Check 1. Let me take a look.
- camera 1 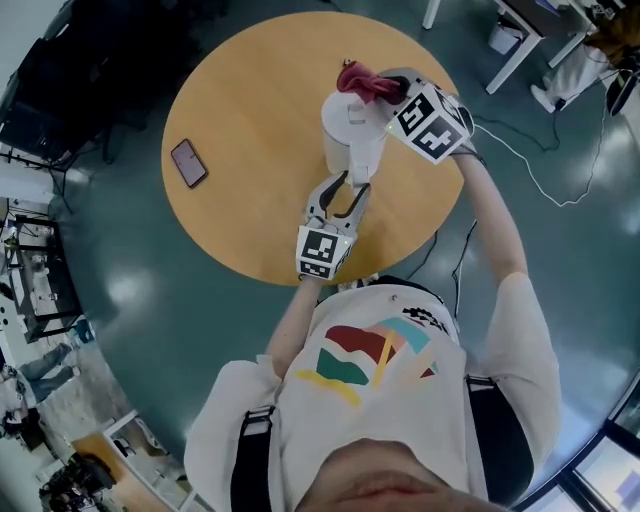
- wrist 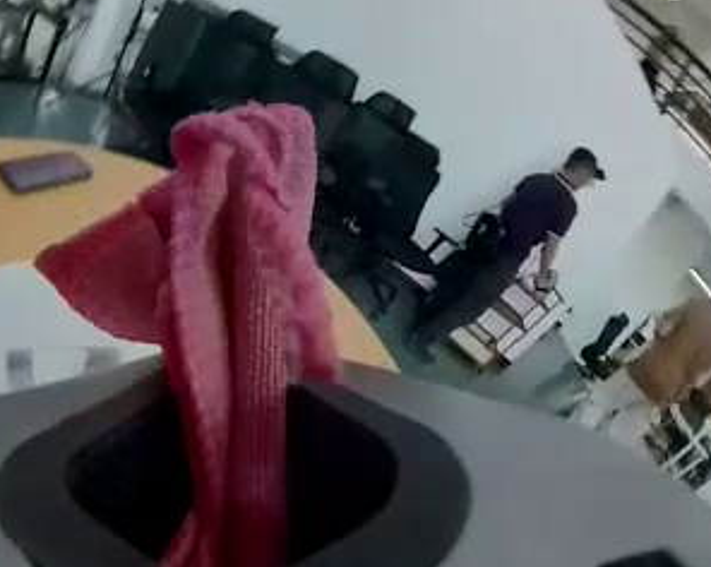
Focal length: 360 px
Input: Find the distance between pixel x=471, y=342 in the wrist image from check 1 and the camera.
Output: 3.00 meters.
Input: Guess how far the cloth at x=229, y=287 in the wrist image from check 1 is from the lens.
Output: 0.09 meters.
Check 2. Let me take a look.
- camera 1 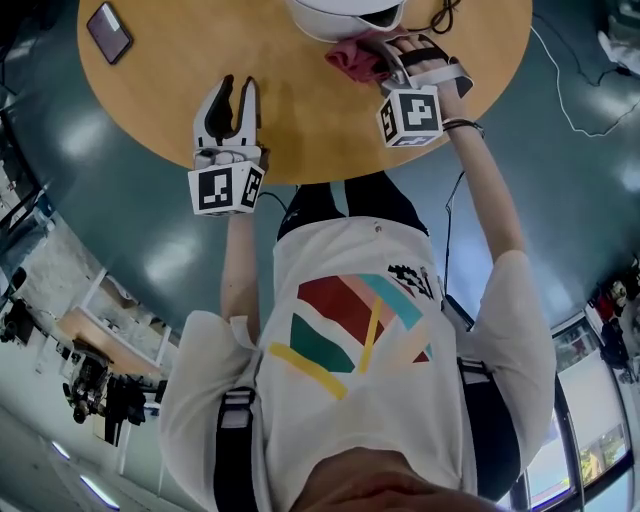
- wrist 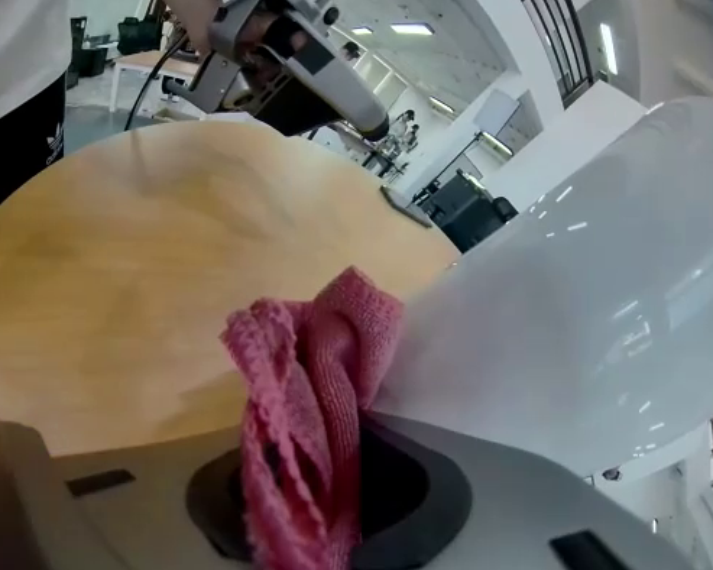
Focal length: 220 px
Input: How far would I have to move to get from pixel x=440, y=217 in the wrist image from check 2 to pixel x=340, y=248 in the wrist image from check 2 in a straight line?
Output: 2.16 meters.
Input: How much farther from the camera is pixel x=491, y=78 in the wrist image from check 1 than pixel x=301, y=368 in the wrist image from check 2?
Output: 2.31 meters.
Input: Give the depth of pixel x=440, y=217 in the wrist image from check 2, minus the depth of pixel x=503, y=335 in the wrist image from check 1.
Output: -1.02 meters.
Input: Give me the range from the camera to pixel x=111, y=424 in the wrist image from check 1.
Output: 0.06 meters.
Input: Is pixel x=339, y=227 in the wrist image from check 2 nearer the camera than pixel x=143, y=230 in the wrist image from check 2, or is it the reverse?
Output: Pixel x=143, y=230 in the wrist image from check 2.
